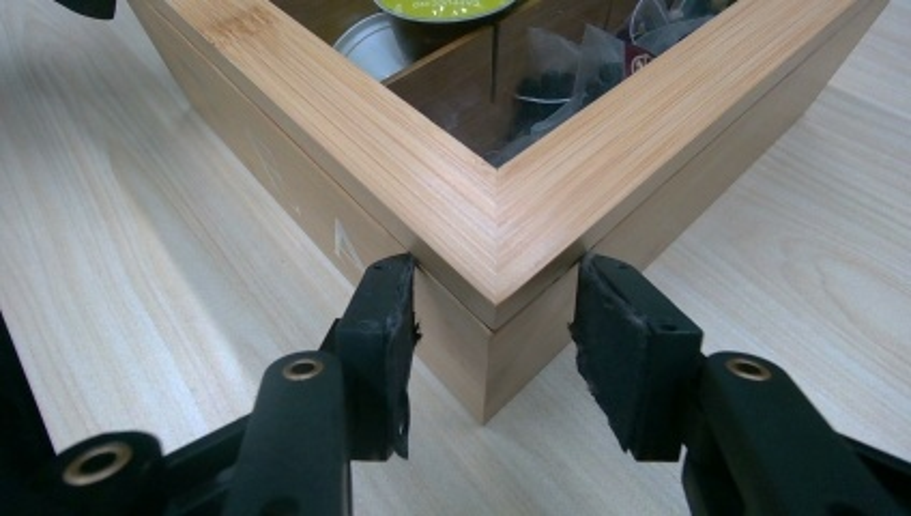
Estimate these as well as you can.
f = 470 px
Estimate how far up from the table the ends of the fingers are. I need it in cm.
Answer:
The tips are 6.5 cm up.
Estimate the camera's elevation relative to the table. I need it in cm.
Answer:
The camera is at 16.2 cm.
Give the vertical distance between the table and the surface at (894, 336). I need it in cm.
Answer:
Its height is 0.0 cm.
